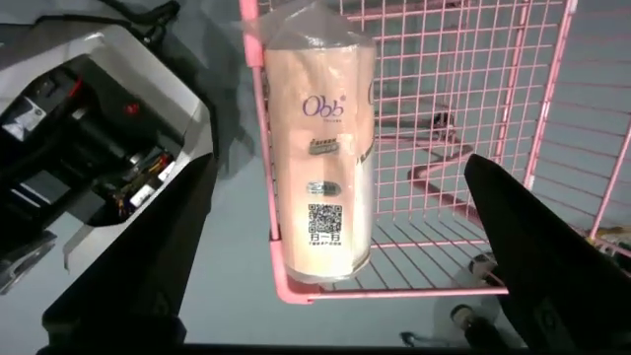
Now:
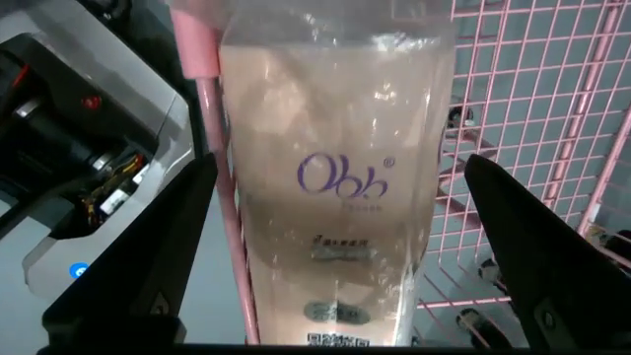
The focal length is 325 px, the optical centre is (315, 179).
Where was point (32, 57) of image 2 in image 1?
[86, 73]
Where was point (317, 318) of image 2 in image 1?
[313, 192]
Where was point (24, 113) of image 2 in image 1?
[77, 117]
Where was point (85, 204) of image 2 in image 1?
[115, 199]
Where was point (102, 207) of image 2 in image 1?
[131, 201]
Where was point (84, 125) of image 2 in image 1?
[123, 128]
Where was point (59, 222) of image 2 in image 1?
[93, 215]
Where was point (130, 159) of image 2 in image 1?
[155, 160]
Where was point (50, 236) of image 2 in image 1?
[88, 224]
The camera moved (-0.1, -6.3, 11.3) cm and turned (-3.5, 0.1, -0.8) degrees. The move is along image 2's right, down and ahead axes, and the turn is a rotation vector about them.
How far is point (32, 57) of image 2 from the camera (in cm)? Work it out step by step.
Match in image 1: (86, 73)
Lens distortion: small
Without the rotation = (86, 73) rotated by (3.5, -0.1, 0.8) degrees = (82, 47)
Disparity in x = 82 − 32 = 50 px
Pixels from centre = 82 − 315 = -233 px
Depth = (focal length × move right − pixels from centre × move ahead) / disparity = (325 × (-0.1) − (-233) × 11.3) / 50 = (-32.5 − (-2632.9)) / 50 = 2600.4 / 50 = 52.0 cm
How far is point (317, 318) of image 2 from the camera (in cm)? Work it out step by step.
Match in image 1: (313, 192)
Lens distortion: small
Without the rotation = (313, 192) rotated by (3.5, -0.1, 0.8) degrees = (312, 172)
Disparity in y = 172 − 318 = -146 px
Pixels from centre = 172 − 179 = -7 px
Depth = (focal length × move down − pixels from centre × move ahead) / disparity = (325 × (-6.3) − (-7) × 11.3) / (-146) = (-2047.5 − (-79.1)) / (-146) = -1968.4 / (-146) = 13.5 cm
